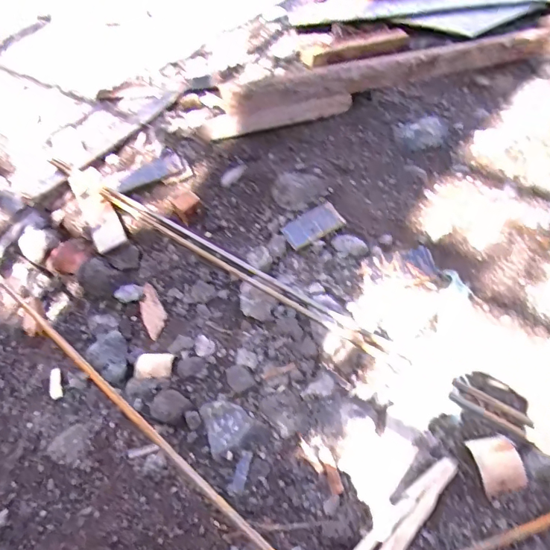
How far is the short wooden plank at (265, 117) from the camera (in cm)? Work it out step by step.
Endpoints: (197, 132), (352, 98)
Physical size: about 36.0 cm
Size in pixels = sqrt((352 - 197)^2 + (132 - 98)^2) = 159 px
Focal length: about 470 px
Distance from the camera = focal length * physical size / size in pixels = 470 * 36.0 / 159 = 106.4 cm
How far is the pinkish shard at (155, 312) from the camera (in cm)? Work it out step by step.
Endpoints: (146, 283), (156, 340)
Physical size: about 10.3 cm
Size in pixels = sqrt((156 - 146)^2 + (340 - 283)^2) = 58 px
Distance from the camera = focal length * physical size / size in pixels = 470 * 10.3 / 58 = 83.5 cm
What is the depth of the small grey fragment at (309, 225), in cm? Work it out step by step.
Endpoints: (286, 240), (338, 212)
Physical size: about 11.0 cm
Size in pixels = sqrt((338 - 286)^2 + (240 - 212)^2) = 59 px
Distance from the camera = focal length * physical size / size in pixels = 470 * 11.0 / 59 = 87.6 cm
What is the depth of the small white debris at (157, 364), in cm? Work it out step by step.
Endpoints: (133, 366), (172, 366)
Physical size: about 6.2 cm
Size in pixels = 172 - 133 = 39 px
Distance from the camera = focal length * physical size / size in pixels = 470 * 6.2 / 39 = 74.7 cm
